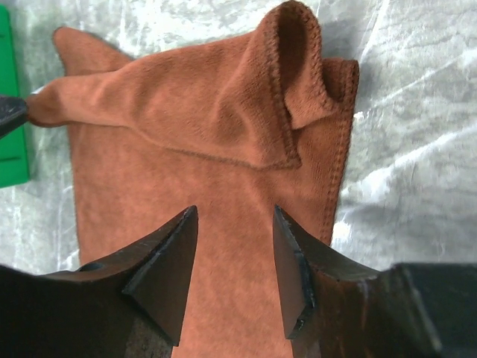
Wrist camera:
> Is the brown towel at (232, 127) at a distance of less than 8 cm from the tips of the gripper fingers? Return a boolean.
True
